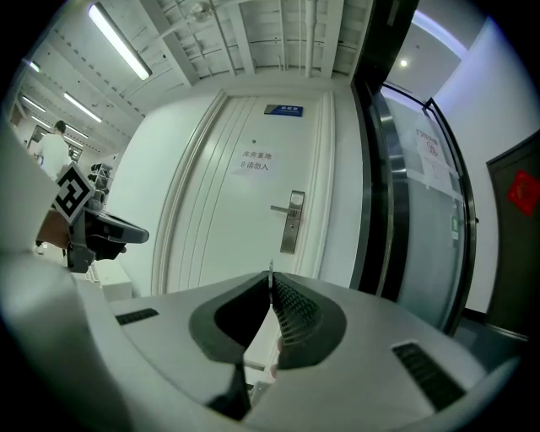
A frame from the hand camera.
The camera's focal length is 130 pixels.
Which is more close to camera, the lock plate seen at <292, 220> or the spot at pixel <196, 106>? The lock plate seen at <292, 220>
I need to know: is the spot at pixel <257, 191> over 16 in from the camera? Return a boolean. True
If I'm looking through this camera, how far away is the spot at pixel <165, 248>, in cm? 69.1 cm
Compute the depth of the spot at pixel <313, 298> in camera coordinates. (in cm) 6.4 cm
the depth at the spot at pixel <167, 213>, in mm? 735 mm
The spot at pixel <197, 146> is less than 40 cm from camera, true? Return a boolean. False
